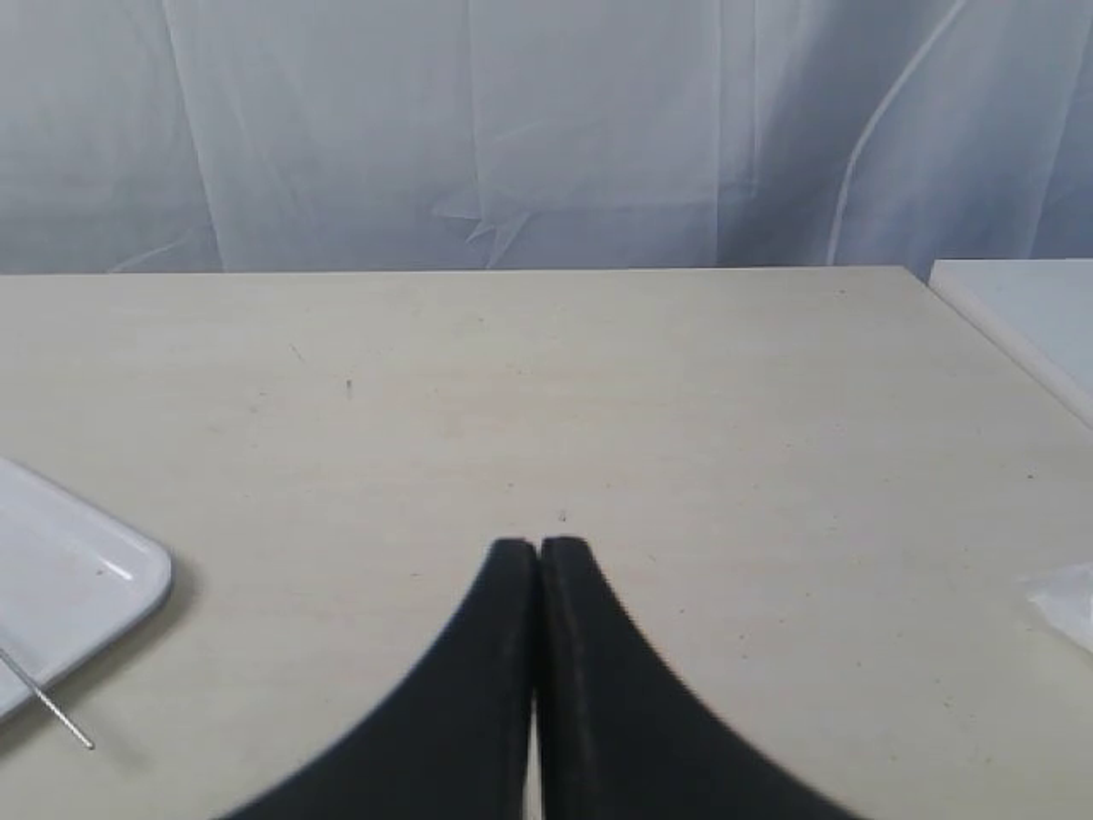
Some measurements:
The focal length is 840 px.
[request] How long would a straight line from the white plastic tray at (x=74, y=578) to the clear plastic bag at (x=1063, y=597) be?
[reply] They're about 17.0 inches apart.
